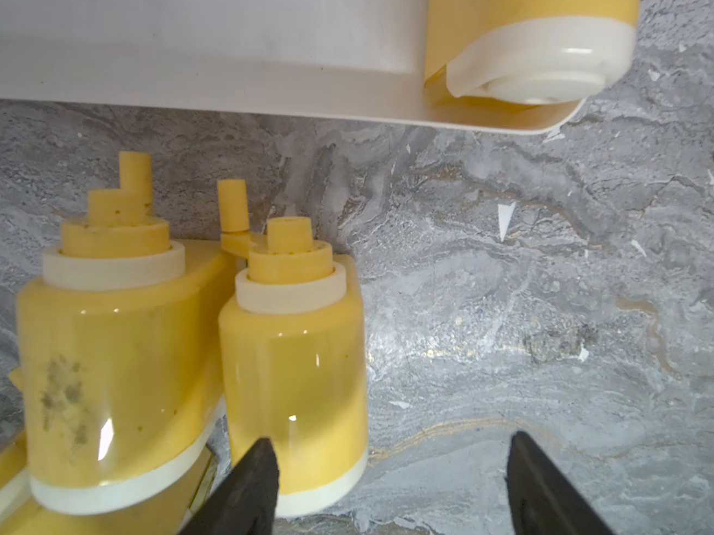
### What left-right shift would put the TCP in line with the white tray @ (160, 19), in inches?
left 3.8

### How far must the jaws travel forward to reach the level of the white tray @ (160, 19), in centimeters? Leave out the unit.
11.4

